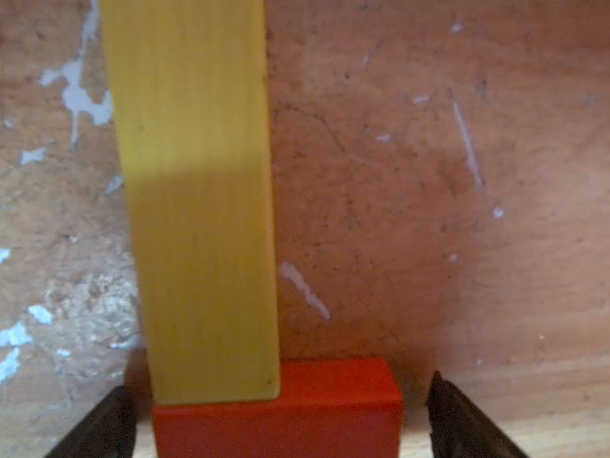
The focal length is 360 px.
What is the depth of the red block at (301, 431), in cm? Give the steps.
True span ≈ 5.9 cm
Edges: (156, 442), (402, 424)
Span in the image = √((402 − 156)² + (442 − 424)²) = 247 px
Distance from the camera = focal length × true span ÷ span in the image = 360 × 5.9 ÷ 247 = 8.6 cm
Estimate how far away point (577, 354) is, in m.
0.103
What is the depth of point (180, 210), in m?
0.074
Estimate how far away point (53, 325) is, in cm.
9.4
